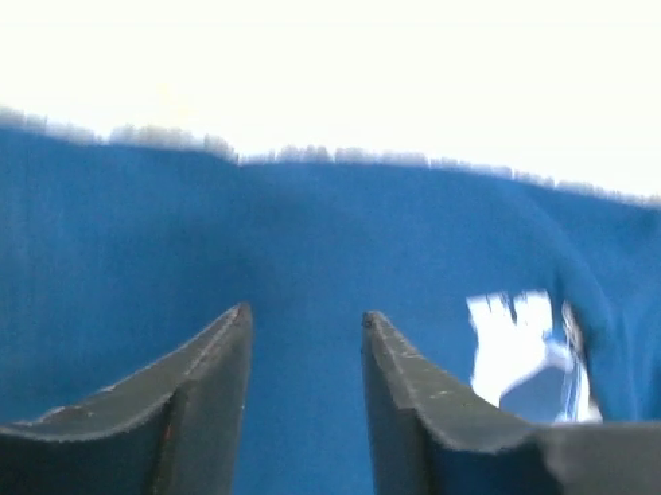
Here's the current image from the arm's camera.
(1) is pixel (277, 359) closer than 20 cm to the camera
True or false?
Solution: False
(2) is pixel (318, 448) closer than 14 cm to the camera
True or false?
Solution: False
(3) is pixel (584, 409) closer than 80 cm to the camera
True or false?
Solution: True
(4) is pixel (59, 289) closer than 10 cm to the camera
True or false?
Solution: False
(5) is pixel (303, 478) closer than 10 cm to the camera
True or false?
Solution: False
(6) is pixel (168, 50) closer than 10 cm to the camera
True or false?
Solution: False
